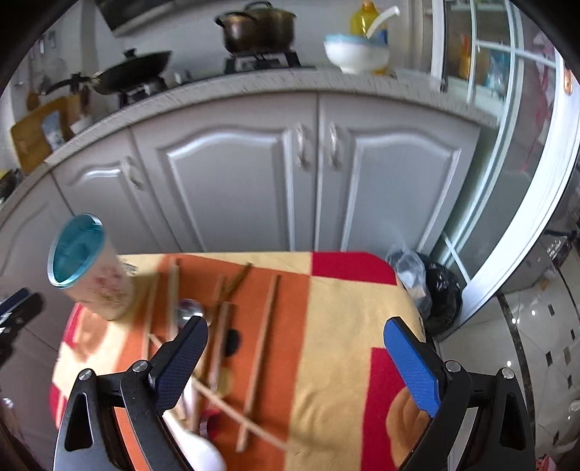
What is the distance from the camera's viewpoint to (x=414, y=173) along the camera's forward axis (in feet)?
1.594

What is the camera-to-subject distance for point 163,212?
57.5cm

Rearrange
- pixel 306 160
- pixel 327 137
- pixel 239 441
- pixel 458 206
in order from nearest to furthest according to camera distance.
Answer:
1. pixel 239 441
2. pixel 327 137
3. pixel 306 160
4. pixel 458 206

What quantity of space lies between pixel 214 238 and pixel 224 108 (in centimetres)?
39.4

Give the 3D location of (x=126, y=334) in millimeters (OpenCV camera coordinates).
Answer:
(-252, 118, 255)

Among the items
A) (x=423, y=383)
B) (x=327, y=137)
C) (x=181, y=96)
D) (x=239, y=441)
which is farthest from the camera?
(x=327, y=137)

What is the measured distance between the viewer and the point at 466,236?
576 mm

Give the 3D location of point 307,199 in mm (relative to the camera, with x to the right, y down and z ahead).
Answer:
(40, -149, 560)

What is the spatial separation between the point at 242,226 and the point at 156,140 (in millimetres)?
340

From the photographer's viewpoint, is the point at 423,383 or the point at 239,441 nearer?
the point at 423,383

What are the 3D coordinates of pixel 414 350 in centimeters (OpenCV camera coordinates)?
(5.2, 4.0, 7.9)

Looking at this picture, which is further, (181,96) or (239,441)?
(181,96)

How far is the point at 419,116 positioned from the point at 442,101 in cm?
7.1

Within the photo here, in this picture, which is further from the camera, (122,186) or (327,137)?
(122,186)

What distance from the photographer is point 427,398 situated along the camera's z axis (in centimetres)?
6.0

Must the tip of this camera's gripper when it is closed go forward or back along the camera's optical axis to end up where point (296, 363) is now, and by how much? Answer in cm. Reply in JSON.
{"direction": "forward", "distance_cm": 10.9}

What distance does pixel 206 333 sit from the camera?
0.360 ft

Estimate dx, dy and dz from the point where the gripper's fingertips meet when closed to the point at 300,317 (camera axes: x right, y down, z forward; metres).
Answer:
(0.009, 0.040, 0.148)

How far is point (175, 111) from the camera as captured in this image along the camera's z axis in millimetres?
359

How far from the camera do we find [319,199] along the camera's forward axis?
1.836 ft

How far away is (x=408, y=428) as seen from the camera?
0.558ft

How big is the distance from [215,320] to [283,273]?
118 millimetres

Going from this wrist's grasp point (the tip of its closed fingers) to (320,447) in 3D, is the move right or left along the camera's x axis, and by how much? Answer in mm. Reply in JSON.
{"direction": "right", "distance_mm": 29}

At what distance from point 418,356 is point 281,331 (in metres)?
0.208

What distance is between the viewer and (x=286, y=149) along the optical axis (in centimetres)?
45.5

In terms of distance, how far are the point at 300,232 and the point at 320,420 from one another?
0.520 meters

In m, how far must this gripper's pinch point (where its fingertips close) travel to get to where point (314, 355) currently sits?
0.142
